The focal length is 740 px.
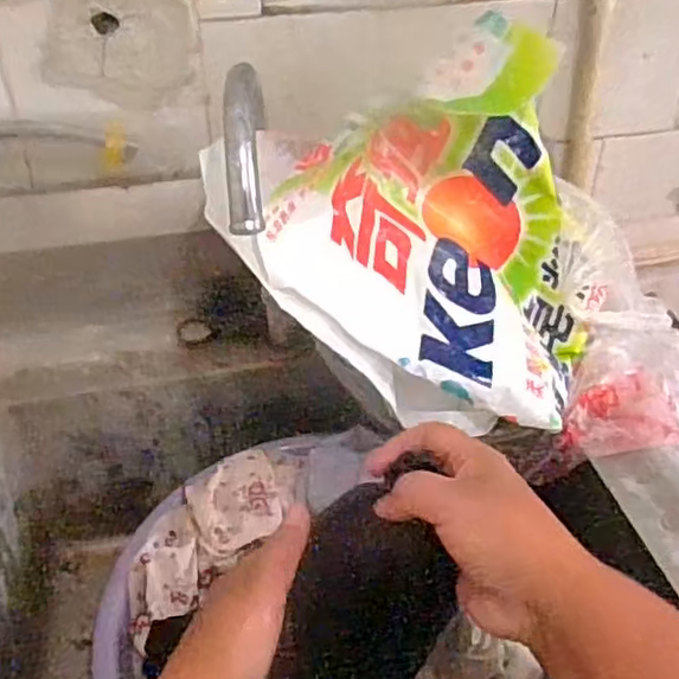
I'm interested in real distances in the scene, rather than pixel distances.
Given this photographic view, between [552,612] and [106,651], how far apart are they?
0.32m

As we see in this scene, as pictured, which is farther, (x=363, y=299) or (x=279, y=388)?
(x=279, y=388)

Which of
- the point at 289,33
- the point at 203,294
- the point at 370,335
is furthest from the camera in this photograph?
the point at 203,294

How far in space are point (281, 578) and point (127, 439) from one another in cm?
32.1

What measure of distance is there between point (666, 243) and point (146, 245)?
55.9 centimetres

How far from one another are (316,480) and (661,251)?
1.587ft

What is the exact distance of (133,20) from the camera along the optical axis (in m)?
0.58

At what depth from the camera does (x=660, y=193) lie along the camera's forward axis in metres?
0.79

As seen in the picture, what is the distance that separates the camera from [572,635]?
13.58 inches

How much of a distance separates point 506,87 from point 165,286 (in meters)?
0.34

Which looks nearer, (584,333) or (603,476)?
(603,476)

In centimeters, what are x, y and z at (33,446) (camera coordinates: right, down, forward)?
(-26.4, 9.2, 64.3)

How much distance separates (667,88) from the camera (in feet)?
2.32

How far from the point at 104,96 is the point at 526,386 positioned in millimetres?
409

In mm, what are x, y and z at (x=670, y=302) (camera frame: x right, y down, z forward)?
(388, -43, 871)

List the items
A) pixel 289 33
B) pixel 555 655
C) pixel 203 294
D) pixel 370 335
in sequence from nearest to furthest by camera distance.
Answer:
1. pixel 555 655
2. pixel 370 335
3. pixel 289 33
4. pixel 203 294

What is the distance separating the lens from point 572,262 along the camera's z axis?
1.996 feet

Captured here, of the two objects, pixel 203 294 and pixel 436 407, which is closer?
pixel 436 407

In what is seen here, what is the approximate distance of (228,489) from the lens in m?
0.59

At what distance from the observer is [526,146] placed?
0.60 metres

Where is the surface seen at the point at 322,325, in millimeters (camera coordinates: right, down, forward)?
(-12, -10, 528)

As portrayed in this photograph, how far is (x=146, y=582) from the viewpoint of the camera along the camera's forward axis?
54.9cm

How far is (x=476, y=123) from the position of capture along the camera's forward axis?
1.918 feet
